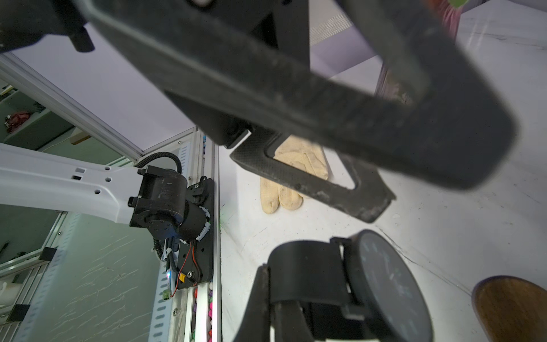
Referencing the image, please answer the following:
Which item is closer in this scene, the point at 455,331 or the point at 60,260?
the point at 455,331

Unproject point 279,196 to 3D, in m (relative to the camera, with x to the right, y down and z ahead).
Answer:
(0.016, 0.050, 0.347)

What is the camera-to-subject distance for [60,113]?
1.545 ft

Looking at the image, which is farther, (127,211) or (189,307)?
(189,307)

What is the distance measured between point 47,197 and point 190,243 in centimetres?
20.4

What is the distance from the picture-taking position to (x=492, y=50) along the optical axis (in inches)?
14.01

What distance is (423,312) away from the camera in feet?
0.23

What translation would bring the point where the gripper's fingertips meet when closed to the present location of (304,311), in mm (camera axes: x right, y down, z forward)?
(12, -1, -25)

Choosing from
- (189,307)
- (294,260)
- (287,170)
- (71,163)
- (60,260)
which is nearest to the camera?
(294,260)

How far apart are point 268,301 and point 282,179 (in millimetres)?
48

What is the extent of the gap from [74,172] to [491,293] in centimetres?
43.6

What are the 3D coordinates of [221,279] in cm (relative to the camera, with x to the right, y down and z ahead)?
(-8.0, 17.4, 31.9)

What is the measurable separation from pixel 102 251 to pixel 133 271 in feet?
0.44

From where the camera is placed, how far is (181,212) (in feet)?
0.96

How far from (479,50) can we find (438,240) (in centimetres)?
37.0

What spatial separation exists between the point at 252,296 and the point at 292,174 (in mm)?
52

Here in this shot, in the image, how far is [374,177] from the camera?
0.09 meters

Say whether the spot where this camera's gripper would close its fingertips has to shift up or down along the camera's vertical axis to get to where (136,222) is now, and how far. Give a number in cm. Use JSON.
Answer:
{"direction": "down", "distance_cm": 2.4}

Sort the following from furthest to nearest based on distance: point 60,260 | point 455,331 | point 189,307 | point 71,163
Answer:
1. point 60,260
2. point 189,307
3. point 71,163
4. point 455,331

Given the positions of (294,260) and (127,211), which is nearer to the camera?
(294,260)

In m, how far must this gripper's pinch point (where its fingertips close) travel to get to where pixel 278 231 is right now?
0.24

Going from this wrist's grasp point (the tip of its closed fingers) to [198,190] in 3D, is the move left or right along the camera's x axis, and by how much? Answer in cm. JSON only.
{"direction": "left", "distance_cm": 15.8}

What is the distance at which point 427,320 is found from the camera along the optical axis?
70mm

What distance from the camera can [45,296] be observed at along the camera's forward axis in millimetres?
442

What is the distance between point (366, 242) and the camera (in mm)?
80

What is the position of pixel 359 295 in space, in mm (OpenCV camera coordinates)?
(32, 43, 69)

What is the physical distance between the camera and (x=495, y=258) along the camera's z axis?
21.8 centimetres
